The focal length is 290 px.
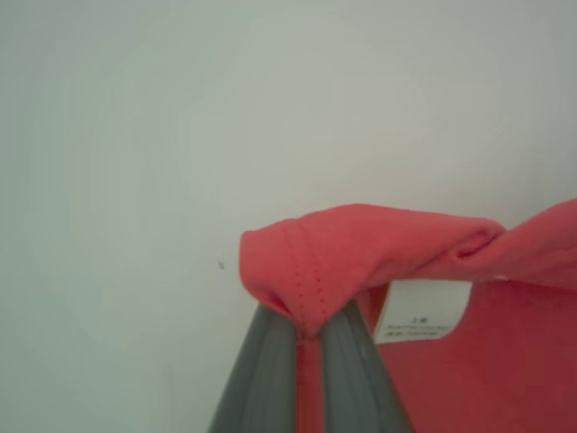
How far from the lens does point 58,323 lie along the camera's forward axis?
242mm

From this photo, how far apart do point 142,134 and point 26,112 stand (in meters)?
0.078

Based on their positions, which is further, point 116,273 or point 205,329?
point 205,329

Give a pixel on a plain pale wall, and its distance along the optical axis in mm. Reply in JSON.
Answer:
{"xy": [149, 119], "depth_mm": 226}

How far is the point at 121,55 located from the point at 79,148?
0.076m

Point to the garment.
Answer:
(540, 336)

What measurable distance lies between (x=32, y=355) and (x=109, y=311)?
2.97 inches

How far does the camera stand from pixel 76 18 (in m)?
0.219

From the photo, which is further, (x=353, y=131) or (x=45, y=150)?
(x=353, y=131)

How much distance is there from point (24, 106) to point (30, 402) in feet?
0.848

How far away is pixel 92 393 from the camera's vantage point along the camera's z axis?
0.268 metres

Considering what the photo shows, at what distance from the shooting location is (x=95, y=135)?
218mm

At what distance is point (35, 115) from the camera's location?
0.204 meters

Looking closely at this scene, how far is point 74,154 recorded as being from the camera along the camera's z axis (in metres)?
0.216

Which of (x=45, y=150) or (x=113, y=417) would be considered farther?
(x=113, y=417)

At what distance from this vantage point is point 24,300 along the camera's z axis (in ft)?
0.752

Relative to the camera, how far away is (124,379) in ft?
0.902

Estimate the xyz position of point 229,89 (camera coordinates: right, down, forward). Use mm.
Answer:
(-47, -102, 239)

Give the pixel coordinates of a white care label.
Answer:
(422,309)

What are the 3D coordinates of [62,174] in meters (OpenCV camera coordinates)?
(-0.169, -0.031, 0.217)
